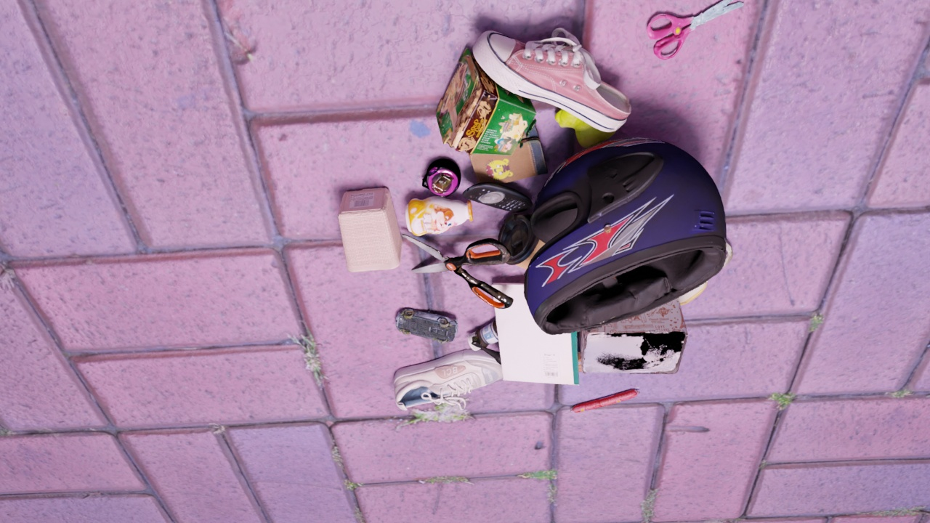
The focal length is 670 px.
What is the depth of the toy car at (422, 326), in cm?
128.0
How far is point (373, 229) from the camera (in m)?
1.058
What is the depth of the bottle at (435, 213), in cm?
109.7
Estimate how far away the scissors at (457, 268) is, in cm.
114.0
